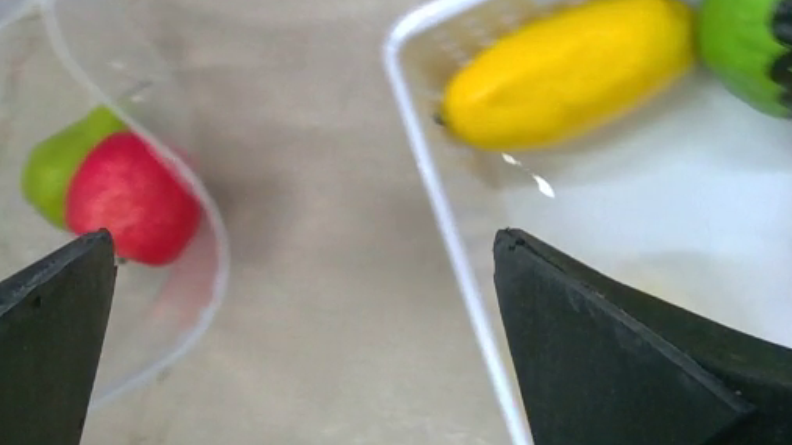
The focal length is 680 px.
**Hooking the red fruit at [132, 199] and towing it leftward across the picture would take it which way, away from the centre or toward the centre?**
away from the centre

**If the items were listed from top to bottom as they appear in the image, would the yellow fruit at [595, 55] come after the red fruit at [132, 199]?**
no

**If a gripper meant to grasp the leftmost of the red fruit at [132, 199] or the yellow fruit at [595, 55] in the image slipped onto the other one, which did it end up grasping?**
the yellow fruit

**Shifting the gripper to the camera's right: is that moving closer to the yellow fruit at [595, 55]?**
yes

